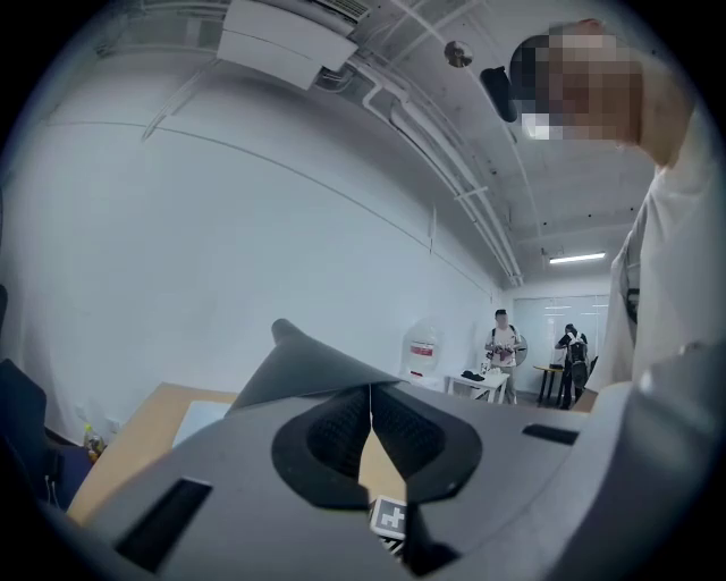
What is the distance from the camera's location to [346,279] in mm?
1149

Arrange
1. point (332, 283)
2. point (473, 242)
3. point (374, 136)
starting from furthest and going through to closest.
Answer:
1. point (473, 242)
2. point (374, 136)
3. point (332, 283)

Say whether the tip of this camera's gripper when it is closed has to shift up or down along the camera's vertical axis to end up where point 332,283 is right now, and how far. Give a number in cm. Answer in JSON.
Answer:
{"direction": "up", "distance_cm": 12.6}

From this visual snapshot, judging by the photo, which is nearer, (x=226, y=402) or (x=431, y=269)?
(x=226, y=402)

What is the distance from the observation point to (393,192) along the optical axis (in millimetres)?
1490

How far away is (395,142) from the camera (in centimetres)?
153.4

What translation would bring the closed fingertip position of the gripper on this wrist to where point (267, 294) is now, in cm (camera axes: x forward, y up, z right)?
(74.3, 5.3, -54.4)

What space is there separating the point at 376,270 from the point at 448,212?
170.6cm

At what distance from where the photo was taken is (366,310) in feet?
4.060

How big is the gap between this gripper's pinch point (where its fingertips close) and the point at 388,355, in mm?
1322

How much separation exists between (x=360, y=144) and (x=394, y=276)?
1284 mm

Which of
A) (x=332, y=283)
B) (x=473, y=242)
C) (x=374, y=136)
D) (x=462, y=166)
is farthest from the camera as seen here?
(x=473, y=242)

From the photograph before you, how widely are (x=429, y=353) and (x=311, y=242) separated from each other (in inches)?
47.88

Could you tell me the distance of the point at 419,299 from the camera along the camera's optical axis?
1604mm

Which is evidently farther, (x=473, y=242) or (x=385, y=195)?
(x=473, y=242)

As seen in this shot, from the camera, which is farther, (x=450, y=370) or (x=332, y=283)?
(x=450, y=370)

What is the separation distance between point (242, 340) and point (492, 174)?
3685mm

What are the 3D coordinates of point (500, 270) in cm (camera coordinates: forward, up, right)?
(390.4, 64.2, 363.6)

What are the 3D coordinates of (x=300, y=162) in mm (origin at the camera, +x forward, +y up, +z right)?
(967, 910, -456)

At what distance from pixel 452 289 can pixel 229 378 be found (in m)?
2.287

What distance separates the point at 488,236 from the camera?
7.131ft

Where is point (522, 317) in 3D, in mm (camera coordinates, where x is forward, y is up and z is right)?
(3455, -584, 3990)

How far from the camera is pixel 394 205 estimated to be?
1484 mm

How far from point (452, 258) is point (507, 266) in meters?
1.839

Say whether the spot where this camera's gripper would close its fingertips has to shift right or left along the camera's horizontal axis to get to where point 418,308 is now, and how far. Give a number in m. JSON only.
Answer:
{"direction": "right", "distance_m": 0.488}

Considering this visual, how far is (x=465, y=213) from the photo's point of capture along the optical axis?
2591 millimetres

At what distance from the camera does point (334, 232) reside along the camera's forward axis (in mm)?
1111
